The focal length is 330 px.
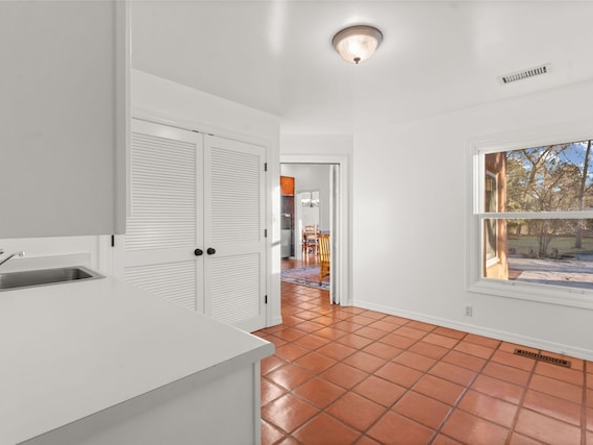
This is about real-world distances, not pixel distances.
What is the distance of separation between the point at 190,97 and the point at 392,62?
169cm

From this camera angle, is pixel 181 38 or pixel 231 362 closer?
pixel 231 362

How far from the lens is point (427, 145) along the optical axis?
3.68 m

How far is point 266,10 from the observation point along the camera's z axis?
1.81 meters

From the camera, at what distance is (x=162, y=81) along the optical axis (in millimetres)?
2699

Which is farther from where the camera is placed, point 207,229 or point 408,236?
point 408,236

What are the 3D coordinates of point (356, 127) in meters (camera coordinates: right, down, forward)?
(0.75, -1.17, 4.11)

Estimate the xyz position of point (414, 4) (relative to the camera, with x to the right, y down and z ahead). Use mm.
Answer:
(619, -1144, 1742)

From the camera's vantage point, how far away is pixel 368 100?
126 inches

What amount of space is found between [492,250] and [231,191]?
2.68 meters

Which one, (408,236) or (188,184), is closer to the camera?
(188,184)

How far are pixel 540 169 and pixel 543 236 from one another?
62 cm

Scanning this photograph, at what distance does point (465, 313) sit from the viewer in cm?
340

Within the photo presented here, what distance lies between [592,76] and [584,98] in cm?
17

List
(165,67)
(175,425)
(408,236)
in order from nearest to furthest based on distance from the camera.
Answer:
(175,425), (165,67), (408,236)

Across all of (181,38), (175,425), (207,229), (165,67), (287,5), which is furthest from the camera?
(207,229)

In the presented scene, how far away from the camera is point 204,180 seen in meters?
3.03

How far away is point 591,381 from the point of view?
2.36 metres

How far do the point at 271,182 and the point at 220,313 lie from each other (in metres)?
1.43

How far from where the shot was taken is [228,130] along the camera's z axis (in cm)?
320

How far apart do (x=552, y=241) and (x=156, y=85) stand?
144 inches

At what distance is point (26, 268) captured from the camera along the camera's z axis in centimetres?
202

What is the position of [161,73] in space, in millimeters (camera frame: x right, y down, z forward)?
(-1044, -1150, 2591)
